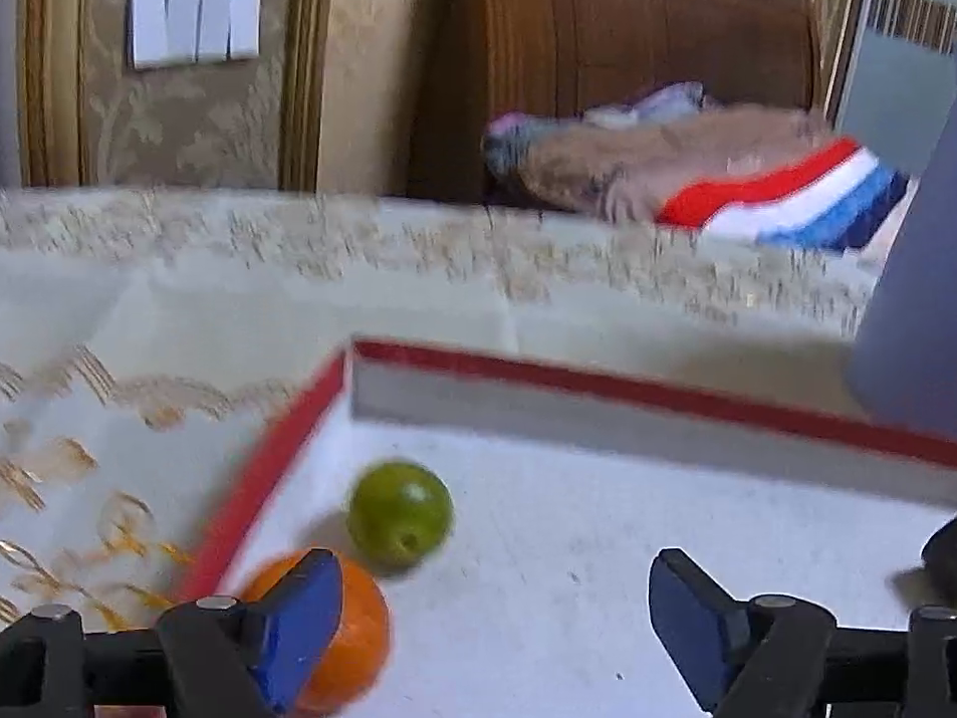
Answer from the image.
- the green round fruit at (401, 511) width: 3.4 cm
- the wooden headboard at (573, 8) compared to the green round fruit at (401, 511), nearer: the green round fruit
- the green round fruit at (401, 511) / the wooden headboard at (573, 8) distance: 119.4 cm
